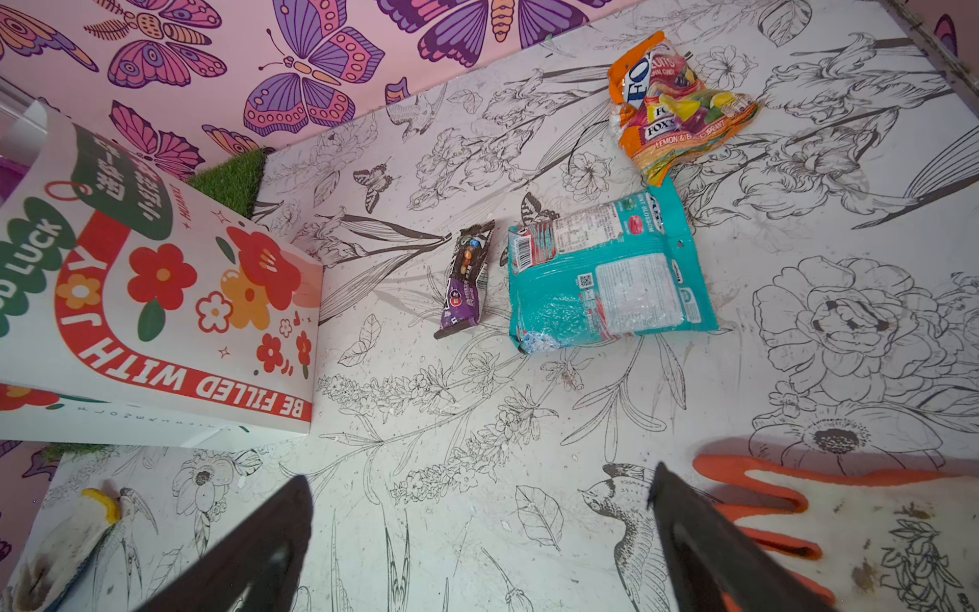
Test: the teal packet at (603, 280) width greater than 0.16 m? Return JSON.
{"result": false}
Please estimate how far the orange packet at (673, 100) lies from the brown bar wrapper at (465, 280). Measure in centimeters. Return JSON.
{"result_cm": 25.2}
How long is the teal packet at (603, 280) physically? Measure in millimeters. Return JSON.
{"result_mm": 164}
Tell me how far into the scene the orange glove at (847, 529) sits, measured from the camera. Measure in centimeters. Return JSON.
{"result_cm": 19.9}
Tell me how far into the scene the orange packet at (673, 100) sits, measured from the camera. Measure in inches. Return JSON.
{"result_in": 12.7}
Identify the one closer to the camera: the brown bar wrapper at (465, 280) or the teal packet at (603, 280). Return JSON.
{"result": "teal packet"}
